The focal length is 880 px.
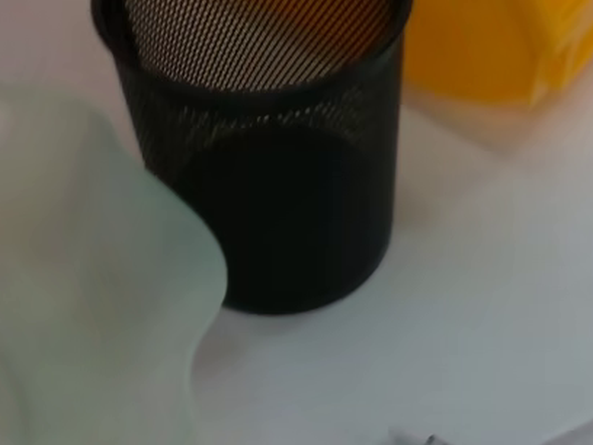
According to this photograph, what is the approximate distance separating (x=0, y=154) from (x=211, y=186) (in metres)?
0.083

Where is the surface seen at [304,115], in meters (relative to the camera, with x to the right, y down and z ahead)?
(0.002, -0.026, 0.216)

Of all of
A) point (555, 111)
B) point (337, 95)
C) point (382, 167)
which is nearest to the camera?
point (337, 95)

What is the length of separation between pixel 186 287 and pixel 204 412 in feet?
0.157

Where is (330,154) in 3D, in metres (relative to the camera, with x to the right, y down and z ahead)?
(0.009, -0.018, 0.234)

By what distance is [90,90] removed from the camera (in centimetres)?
35.7

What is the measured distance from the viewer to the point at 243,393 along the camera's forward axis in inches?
10.83

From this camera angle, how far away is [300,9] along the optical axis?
0.906 feet

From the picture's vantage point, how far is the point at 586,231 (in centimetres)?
30.5

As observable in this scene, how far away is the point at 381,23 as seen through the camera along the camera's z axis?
0.254m

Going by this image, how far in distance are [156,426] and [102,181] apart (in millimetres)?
77

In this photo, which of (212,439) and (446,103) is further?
(446,103)

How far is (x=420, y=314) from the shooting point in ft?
0.948

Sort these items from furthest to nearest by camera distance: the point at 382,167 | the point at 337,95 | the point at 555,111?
1. the point at 555,111
2. the point at 382,167
3. the point at 337,95

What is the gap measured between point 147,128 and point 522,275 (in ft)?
0.448

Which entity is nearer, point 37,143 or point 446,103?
point 37,143

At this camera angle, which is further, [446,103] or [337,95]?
[446,103]

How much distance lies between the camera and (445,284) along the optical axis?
29.5 centimetres

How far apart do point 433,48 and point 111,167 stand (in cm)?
12.7

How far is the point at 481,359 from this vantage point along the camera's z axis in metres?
0.278

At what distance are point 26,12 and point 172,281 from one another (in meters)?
0.188

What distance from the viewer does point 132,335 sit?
0.877ft

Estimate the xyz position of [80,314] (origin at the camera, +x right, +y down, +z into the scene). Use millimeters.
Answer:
(-68, 29, 283)
